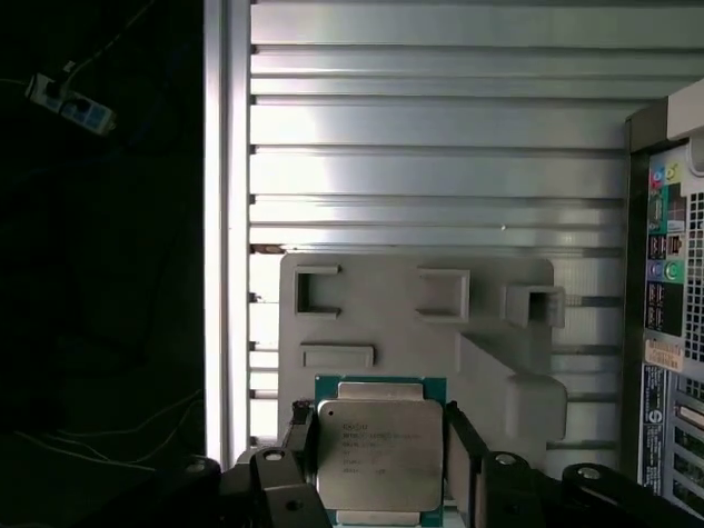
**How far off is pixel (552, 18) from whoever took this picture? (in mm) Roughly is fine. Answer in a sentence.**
As far as I can tell, pixel (552, 18) is 349 mm from the camera.

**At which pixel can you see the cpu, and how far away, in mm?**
(379, 454), 145 mm

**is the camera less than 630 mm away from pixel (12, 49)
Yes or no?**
No

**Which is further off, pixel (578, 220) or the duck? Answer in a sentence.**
I don't see the duck anywhere in the frame.

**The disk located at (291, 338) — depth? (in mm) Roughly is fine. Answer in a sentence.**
I can't find the disk in this picture.

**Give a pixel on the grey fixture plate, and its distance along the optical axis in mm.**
(416, 330), 351 mm

